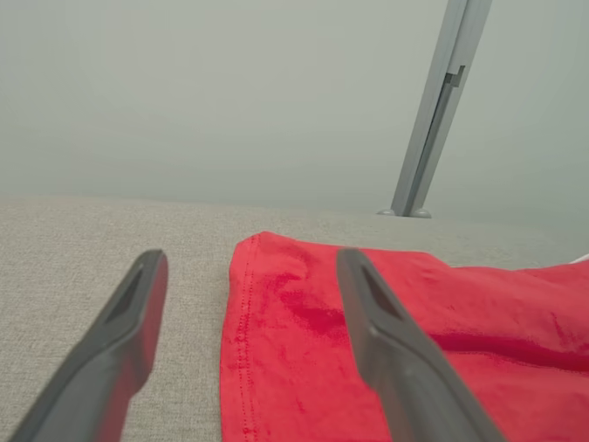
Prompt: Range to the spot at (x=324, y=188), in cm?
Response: Roughly 77.6 cm.

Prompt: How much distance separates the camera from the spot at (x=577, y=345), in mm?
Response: Roughly 275 mm.

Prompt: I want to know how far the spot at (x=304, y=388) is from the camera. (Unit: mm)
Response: Roughly 249 mm.

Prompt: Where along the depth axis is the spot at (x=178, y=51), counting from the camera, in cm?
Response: Roughly 62.7 cm.

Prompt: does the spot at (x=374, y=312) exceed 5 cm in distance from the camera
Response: Yes.

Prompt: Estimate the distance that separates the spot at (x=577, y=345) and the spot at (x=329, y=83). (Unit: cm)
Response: Roughly 51.4 cm.

